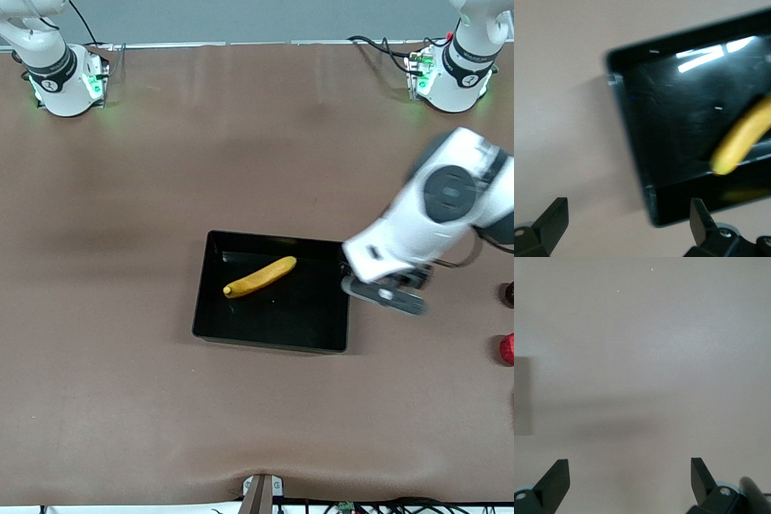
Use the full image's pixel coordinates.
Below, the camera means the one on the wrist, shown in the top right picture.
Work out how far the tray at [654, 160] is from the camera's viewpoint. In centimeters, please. around 36.8 centimeters
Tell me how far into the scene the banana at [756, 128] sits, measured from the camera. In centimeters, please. around 33.1 centimeters
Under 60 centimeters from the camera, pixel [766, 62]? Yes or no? yes
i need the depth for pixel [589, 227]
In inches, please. around 15.2 inches
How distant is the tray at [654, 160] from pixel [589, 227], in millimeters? around 178 millimeters
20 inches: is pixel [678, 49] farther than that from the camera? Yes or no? no
